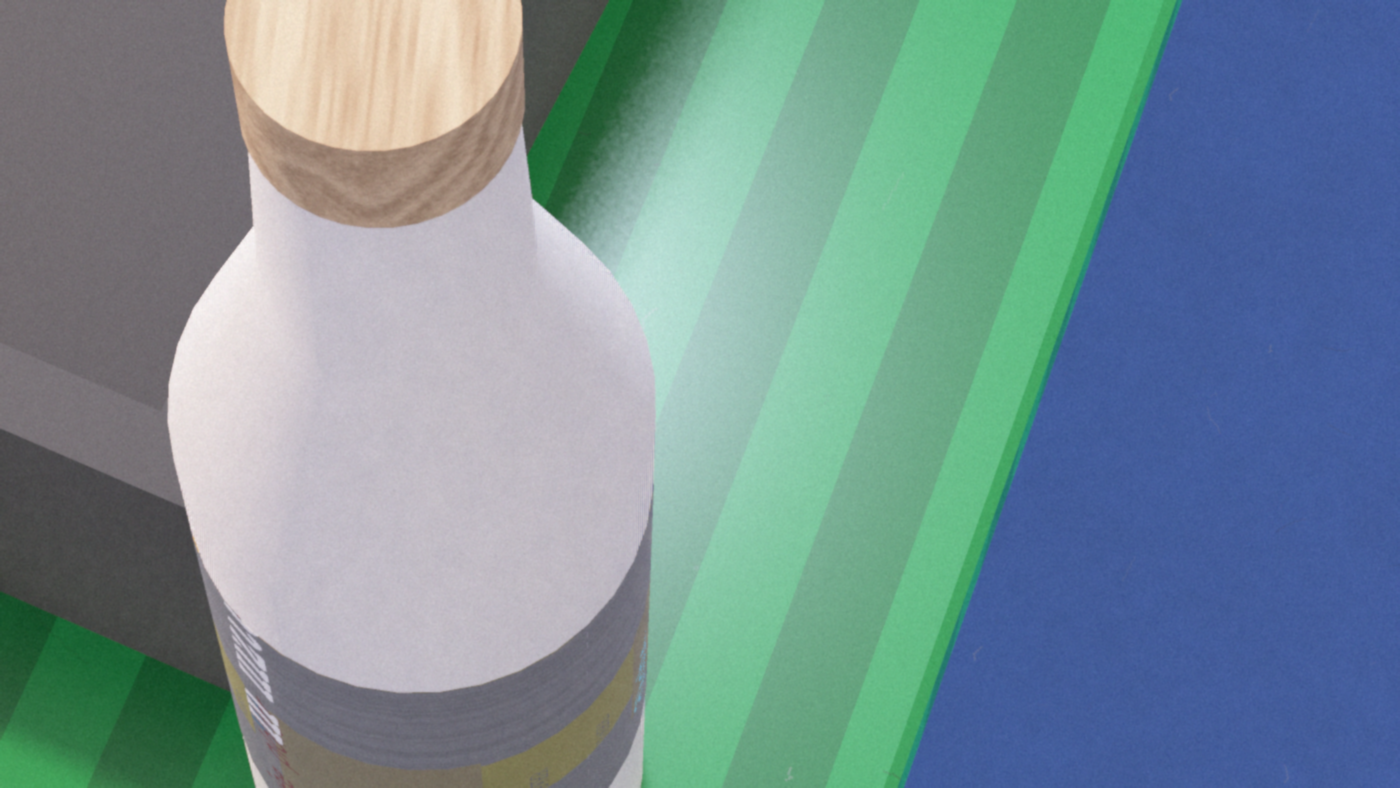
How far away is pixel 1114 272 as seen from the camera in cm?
155.1

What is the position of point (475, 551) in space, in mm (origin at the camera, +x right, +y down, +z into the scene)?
(-26, 19, 450)

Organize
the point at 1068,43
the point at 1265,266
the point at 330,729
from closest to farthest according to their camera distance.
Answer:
the point at 330,729 < the point at 1068,43 < the point at 1265,266

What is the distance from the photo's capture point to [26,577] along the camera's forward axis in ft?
1.944

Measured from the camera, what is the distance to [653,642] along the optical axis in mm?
604

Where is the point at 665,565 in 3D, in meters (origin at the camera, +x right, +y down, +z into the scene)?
(-0.006, 0.027, 0.610)

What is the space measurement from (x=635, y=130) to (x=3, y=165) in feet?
0.345

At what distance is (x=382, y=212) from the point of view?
391mm

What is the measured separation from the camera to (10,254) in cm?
62.6

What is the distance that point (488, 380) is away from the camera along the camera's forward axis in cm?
43.2

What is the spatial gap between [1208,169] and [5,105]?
990 millimetres

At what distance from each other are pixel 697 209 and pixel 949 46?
0.053 metres

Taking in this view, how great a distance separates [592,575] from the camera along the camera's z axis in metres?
0.469

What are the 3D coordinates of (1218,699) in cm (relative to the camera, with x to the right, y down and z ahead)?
(20.0, 11.8, 147.6)

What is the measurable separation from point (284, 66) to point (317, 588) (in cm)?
9.2

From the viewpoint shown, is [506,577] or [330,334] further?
[506,577]

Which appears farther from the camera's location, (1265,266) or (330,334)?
(1265,266)

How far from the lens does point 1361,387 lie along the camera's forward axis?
153.2 centimetres

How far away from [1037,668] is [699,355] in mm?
871

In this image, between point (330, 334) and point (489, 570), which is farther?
point (489, 570)

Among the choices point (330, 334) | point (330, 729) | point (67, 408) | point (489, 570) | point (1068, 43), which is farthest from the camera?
point (1068, 43)

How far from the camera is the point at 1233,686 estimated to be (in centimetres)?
147.8
